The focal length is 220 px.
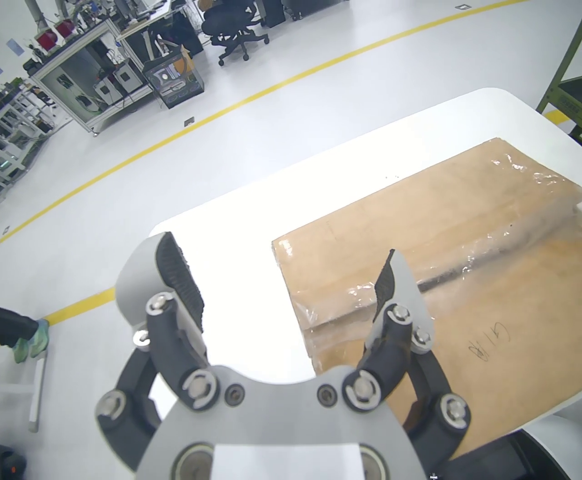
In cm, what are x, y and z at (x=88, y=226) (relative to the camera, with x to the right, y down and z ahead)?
(-168.4, -13.6, 179.8)

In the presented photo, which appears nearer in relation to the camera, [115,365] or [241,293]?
[241,293]

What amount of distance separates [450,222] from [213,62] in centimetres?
344.2

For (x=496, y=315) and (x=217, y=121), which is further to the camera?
(x=217, y=121)

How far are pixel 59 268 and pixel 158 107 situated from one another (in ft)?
6.566

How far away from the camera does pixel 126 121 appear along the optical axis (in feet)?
8.453

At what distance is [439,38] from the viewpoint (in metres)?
1.637

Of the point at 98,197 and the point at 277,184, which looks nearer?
the point at 277,184

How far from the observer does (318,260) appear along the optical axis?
0.799ft

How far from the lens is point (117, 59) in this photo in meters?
2.512

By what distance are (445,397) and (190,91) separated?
3.011m

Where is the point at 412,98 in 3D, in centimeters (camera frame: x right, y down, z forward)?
(87.4, -97.8, 141.5)

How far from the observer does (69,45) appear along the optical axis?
199.9 cm

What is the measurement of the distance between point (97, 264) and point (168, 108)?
1.880m

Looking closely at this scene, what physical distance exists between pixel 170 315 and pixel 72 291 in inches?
82.55

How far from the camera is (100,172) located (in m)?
2.177

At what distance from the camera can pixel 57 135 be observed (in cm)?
328.6

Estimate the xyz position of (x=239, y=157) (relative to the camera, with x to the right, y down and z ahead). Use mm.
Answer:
(-333, -643, 1630)

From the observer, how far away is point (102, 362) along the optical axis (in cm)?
116.1

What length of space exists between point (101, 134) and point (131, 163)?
46.48 inches

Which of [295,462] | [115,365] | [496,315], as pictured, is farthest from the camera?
[115,365]

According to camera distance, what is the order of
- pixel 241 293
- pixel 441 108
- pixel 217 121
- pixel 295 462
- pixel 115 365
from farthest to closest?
pixel 217 121, pixel 115 365, pixel 441 108, pixel 241 293, pixel 295 462

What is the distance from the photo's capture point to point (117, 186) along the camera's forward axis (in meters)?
1.949
